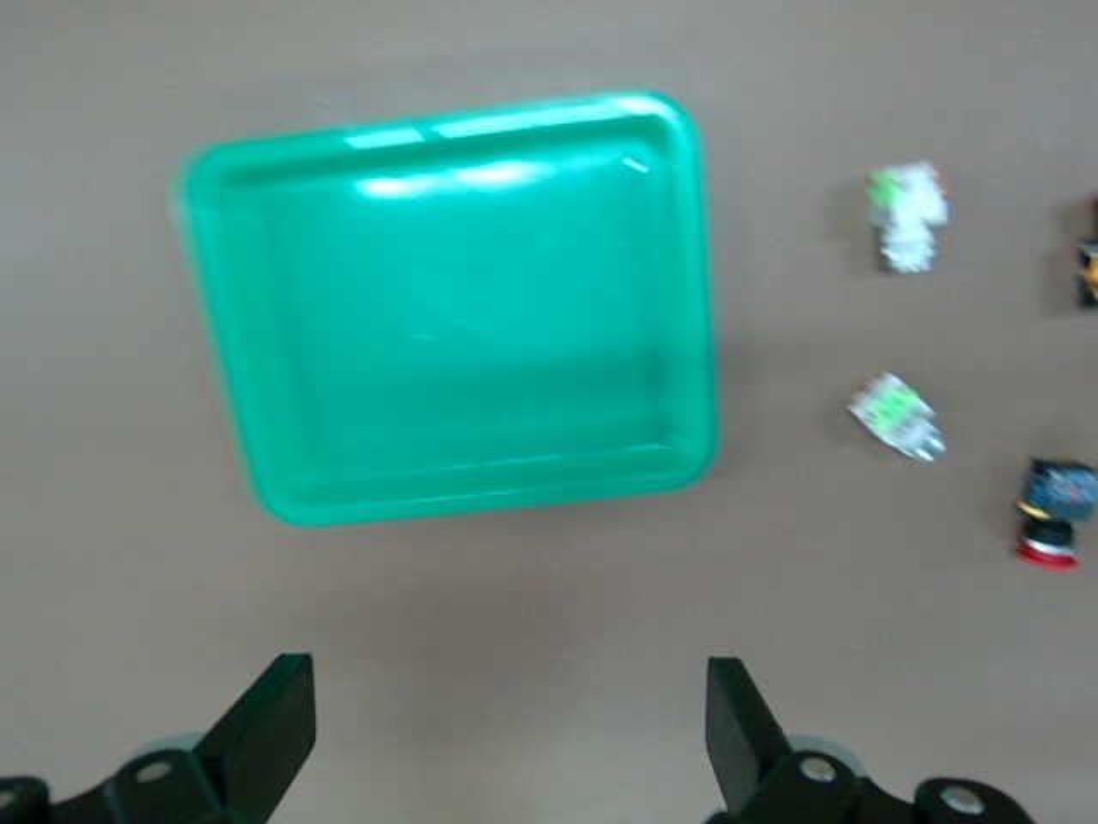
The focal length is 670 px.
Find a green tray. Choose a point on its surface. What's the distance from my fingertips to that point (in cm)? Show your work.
Where the fingertips would meet: at (512, 670), depth ≈ 16.4 cm
Green tray: at (458, 301), depth ≈ 46.8 cm
Ahead = object depth − fingertip depth = 46.8 − 16.4 = 30.4 cm
Right of the fingertips ≈ -5.7 cm
Down from the fingertips ≈ -14.5 cm
Total distance = √(ahead² + right² + down²) = √(30.4² + (-5.7)² + (-14.5)²) = 34.2 cm
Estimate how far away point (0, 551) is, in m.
0.532
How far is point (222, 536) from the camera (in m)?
0.526
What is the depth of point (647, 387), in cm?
48.3
